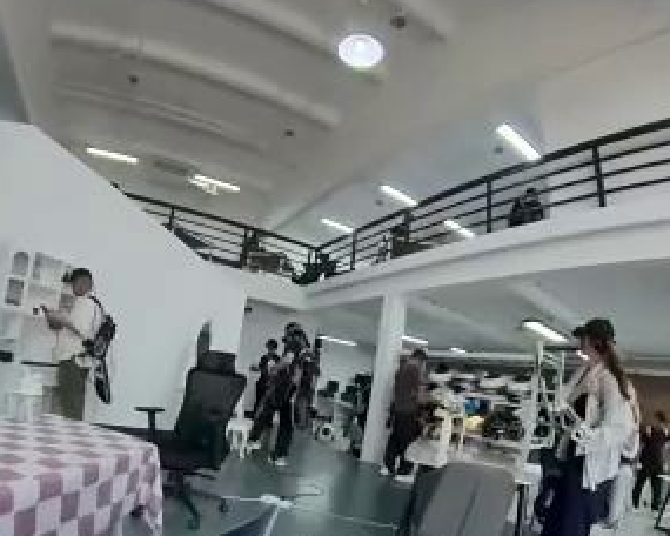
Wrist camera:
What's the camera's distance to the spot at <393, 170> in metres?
The range from the camera to the spot at <393, 170> is 5.16 m.
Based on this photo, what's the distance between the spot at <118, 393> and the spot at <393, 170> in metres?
As the crow flies, the spot at <118, 393> to the spot at <393, 170> is 4.49 m.
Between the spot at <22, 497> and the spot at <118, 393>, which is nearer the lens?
Of the spot at <118, 393> and the spot at <22, 497>, the shallower in depth is the spot at <22, 497>.
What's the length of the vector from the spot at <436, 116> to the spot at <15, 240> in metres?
The direct distance between the spot at <436, 116> and the spot at <15, 240> works out to 4.54 m.
